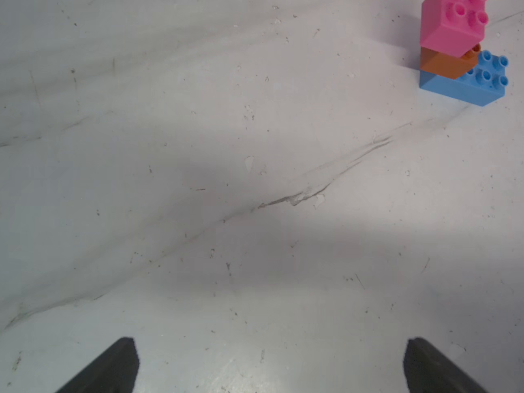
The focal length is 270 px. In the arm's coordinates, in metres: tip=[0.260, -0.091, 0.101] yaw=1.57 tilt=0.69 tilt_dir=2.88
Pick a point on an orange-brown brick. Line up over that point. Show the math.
Orange-brown brick: pixel (439, 63)
Spot straight below the gripper: (248, 308)
Gap right in the picture ~ 0.131 m
Gap up in the picture ~ 0.158 m
Picture right, in the arm's axes = (cos(yaw), sin(yaw)) = (cos(1.57), sin(1.57)) = (0.001, 1.000)
Picture up, in the arm's axes = (-sin(yaw), cos(yaw)) = (-1.000, 0.001)
Move = gap right * picture right + gap up * picture up = 0.131 * (0.001, 1.000) + 0.158 * (-1.000, 0.001) = (-0.158, 0.131) m
Goal = tip + move = (0.260, -0.091) + (-0.158, 0.131) = (0.102, 0.040) m
Distance to move = sqrt((-0.158)**2 + 0.131**2) = 0.205 m
Lined up to begin with (within 0.02 m)? 0.205 >= 0.02, so no
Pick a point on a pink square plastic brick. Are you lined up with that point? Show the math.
Pink square plastic brick: pixel (455, 18)
Spot straight below the gripper: (248, 308)
Gap right in the picture ~ 0.115 m
Gap up in the picture ~ 0.163 m
Picture right, in the arm's axes = (cos(yaw), sin(yaw)) = (cos(1.57), sin(1.57)) = (0.001, 1.000)
Picture up, in the arm's axes = (-sin(yaw), cos(yaw)) = (-1.000, 0.001)
Move = gap right * picture right + gap up * picture up = 0.115 * (0.001, 1.000) + 0.163 * (-1.000, 0.001) = (-0.163, 0.115) m
Goal = tip + move = (0.260, -0.091) + (-0.163, 0.115) = (0.097, 0.024) m
Distance to move = sqrt((-0.163)**2 + 0.115**2) = 0.199 m
Lined up (within 0.02 m)? 0.199 >= 0.02, so no
